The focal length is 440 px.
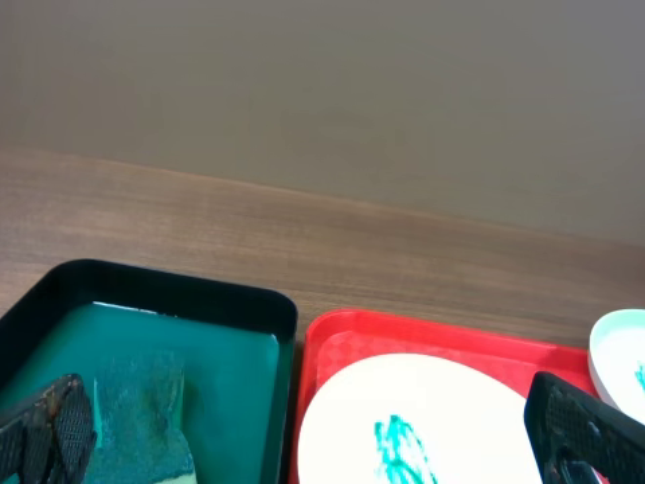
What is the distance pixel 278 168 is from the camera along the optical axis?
0.61 meters

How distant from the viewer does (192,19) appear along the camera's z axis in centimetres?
51.0

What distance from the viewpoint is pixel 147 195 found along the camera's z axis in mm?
531

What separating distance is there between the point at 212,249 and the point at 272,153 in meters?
0.20

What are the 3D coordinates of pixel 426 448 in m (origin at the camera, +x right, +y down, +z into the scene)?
(0.068, 0.136, 0.288)

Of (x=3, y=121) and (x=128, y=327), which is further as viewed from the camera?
(x=3, y=121)

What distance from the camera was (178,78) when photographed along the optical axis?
545 mm

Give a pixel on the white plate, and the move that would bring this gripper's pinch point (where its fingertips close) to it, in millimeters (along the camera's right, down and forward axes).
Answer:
(417, 417), offset (70, 89, 212)

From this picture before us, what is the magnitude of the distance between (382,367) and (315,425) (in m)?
0.07

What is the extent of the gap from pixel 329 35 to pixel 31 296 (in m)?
0.42

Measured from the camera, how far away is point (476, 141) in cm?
58.9

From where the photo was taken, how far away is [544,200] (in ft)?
2.08

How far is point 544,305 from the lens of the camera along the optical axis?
0.48 metres

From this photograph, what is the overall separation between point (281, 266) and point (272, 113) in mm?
227

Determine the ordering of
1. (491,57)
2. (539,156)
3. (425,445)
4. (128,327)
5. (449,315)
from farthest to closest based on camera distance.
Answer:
(539,156) → (491,57) → (449,315) → (128,327) → (425,445)

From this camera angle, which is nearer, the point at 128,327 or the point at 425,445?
the point at 425,445

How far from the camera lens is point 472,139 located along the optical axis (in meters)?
0.59

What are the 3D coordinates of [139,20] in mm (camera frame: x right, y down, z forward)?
(-219, -264, 510)
